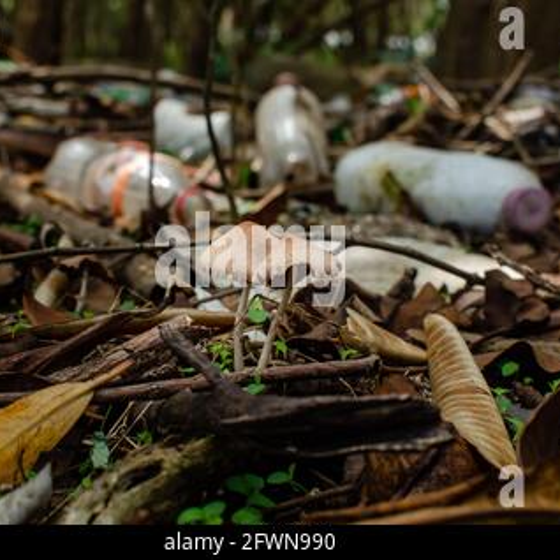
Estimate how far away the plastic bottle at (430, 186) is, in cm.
76.8
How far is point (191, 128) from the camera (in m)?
1.001
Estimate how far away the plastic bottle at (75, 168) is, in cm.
90.2
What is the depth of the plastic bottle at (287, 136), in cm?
89.8
